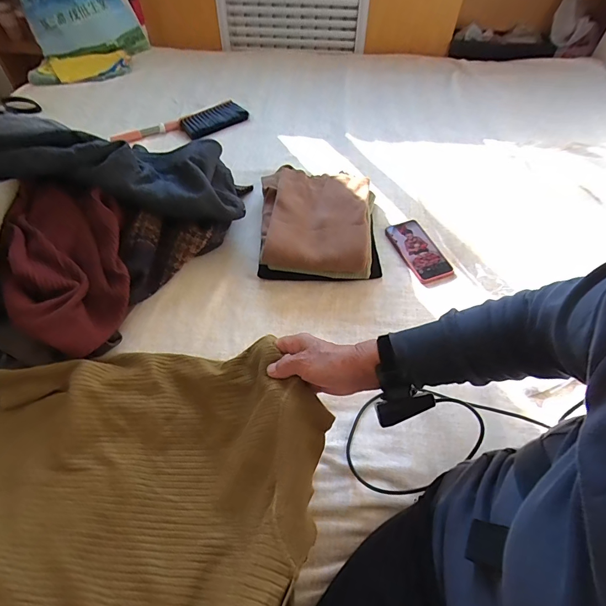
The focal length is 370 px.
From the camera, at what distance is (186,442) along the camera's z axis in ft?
1.711

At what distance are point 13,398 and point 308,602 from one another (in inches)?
19.49

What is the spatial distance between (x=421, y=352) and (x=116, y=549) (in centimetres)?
42.4

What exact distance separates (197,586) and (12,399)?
38.0 centimetres

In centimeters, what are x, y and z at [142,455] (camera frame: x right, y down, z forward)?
(-22.1, 21.0, 51.1)

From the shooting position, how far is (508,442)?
0.538 meters

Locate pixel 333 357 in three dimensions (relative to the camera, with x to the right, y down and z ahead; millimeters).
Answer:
(36, 65, 442)

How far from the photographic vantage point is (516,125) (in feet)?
3.047

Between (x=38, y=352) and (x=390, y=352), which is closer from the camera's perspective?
(x=390, y=352)

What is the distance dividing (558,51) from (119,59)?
4.256 ft

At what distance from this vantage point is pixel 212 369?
554mm

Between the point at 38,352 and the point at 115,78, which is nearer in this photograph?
the point at 38,352

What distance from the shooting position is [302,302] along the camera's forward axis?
718 mm

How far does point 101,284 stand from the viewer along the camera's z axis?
604 millimetres

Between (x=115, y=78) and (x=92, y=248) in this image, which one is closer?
(x=92, y=248)

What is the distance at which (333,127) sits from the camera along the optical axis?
1.055 metres

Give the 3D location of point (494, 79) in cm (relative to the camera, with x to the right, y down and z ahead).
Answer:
(51.8, -60.6, 100.7)

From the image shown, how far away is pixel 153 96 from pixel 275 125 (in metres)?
0.412

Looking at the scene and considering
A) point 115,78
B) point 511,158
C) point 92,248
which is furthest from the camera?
point 115,78

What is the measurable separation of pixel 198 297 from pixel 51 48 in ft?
3.653

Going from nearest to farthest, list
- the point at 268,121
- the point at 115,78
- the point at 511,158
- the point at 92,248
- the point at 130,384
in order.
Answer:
the point at 130,384 → the point at 92,248 → the point at 511,158 → the point at 268,121 → the point at 115,78

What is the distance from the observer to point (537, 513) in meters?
0.253

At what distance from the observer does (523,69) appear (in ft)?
3.310
